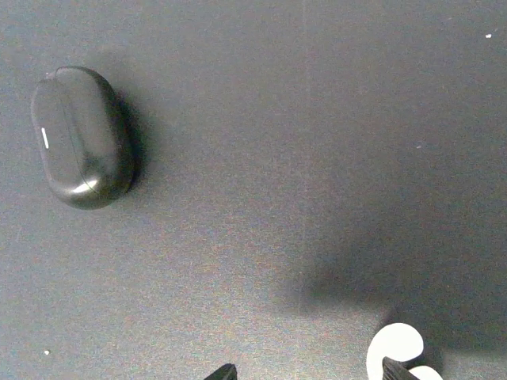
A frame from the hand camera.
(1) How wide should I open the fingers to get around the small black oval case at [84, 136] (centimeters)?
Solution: 3.6
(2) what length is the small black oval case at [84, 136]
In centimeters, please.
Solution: 6.5
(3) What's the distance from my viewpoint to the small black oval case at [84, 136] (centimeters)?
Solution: 14.1
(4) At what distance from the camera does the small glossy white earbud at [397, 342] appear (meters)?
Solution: 0.119
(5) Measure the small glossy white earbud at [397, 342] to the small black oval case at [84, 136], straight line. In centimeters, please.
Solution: 14.6
